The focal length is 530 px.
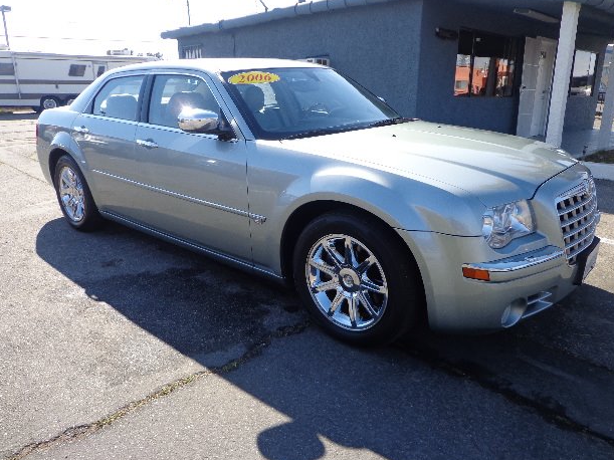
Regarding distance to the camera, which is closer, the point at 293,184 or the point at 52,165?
the point at 293,184

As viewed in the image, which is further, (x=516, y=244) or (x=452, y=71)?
(x=452, y=71)

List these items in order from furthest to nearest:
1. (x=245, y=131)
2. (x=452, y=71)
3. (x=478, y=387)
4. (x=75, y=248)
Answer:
(x=452, y=71), (x=75, y=248), (x=245, y=131), (x=478, y=387)

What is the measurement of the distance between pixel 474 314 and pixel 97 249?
3524 millimetres

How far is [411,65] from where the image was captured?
9798 millimetres

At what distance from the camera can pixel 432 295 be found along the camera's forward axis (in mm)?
2701

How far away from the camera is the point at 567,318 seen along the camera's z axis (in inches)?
135

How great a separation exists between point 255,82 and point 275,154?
2.73ft

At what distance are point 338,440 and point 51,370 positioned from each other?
1.64 meters

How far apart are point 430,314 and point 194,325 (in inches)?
59.0

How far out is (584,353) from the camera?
3023mm

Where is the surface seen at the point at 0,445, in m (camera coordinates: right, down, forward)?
(-1.34, 0.94, 2.29)

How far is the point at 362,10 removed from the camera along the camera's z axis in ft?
34.1

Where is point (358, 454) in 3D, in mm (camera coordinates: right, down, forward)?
(217, 953, 2244)

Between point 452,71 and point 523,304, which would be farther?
point 452,71

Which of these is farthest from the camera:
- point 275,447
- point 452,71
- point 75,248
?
point 452,71

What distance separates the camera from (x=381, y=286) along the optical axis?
9.60 feet

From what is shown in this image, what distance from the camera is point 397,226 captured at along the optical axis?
8.89 feet

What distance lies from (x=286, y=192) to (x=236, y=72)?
3.89ft

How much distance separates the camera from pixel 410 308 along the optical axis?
280 centimetres

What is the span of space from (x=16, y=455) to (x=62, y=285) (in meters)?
1.97

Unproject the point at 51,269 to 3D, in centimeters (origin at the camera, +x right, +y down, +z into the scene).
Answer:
(-211, 33, 434)

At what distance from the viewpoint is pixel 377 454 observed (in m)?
2.24
